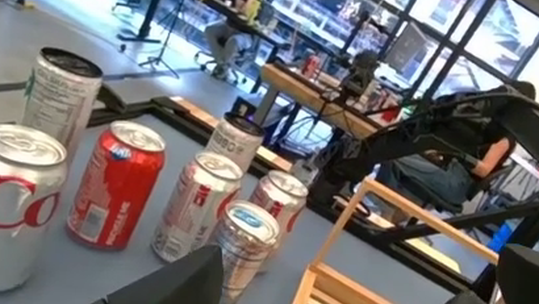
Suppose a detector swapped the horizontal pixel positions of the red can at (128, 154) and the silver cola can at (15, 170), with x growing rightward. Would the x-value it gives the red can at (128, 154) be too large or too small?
Too small

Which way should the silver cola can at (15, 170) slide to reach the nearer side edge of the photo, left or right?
Left

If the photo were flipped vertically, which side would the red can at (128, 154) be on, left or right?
Left

